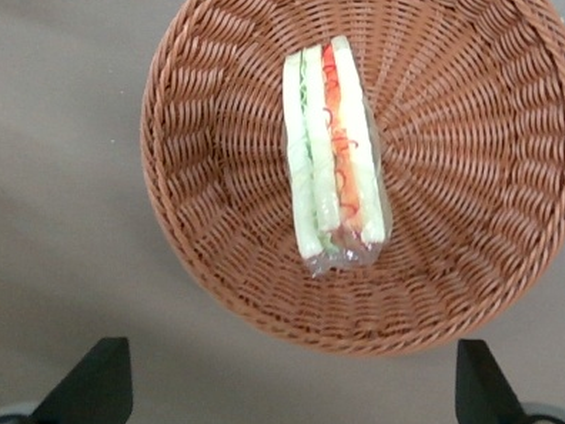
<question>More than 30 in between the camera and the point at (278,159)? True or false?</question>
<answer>false</answer>
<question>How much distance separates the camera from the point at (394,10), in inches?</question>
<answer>14.4 in, roughly.</answer>
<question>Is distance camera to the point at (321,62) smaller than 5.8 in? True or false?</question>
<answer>false</answer>
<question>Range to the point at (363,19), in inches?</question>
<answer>It's 14.6 in away.</answer>
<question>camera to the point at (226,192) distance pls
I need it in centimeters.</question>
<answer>About 42.4 cm.</answer>
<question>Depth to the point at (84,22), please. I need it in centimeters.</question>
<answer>It's 41.4 cm away.</answer>
